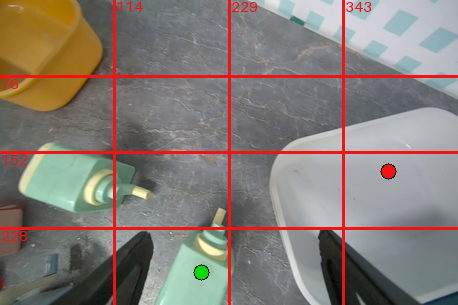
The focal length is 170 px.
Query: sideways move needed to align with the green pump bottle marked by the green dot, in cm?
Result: Estimate: 2.8 centimetres to the left.
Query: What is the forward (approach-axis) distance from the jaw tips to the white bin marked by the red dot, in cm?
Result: Looks like 14.5 centimetres.
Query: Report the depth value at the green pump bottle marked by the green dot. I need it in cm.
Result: Somewhere near 14.9 centimetres.
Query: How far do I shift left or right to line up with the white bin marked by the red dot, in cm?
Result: About 22.3 centimetres to the right.
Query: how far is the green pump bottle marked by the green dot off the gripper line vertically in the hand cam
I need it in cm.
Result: Around 6.9 centimetres down, I think.
